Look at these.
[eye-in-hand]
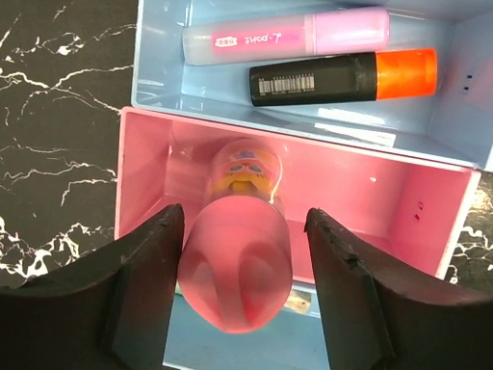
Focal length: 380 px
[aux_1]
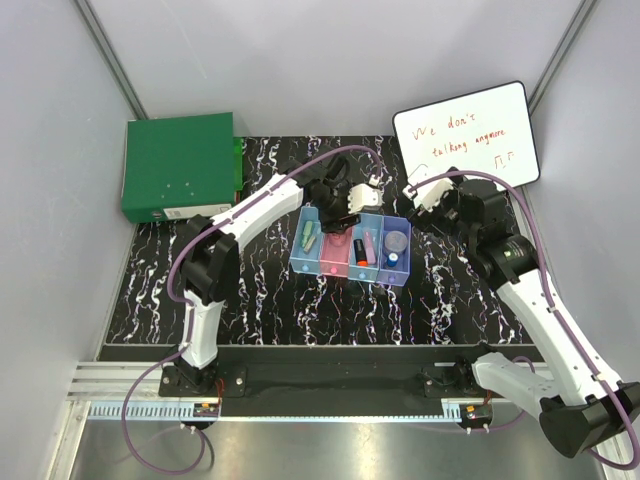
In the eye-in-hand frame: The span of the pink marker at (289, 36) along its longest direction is 4.6 inches.
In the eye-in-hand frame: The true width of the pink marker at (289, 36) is 0.9 inches.
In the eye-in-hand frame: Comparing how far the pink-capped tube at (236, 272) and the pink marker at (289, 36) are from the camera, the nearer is the pink-capped tube.
